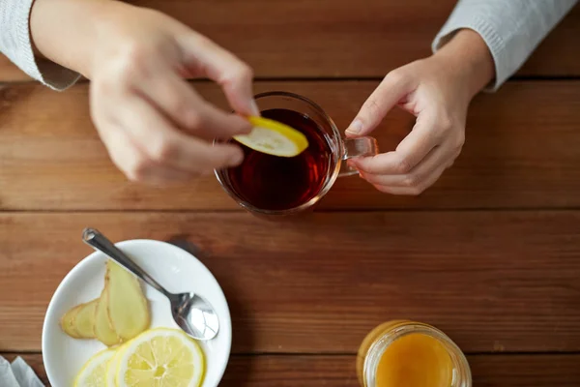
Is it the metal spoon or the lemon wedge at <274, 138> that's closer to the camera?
the lemon wedge
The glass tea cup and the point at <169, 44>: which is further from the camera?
the glass tea cup
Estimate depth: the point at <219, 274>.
22.7 inches
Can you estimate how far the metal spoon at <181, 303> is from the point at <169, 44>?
8.1 inches
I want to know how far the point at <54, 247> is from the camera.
22.8 inches
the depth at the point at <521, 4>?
22.6 inches
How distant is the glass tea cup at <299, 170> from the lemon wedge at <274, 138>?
3.3 inches
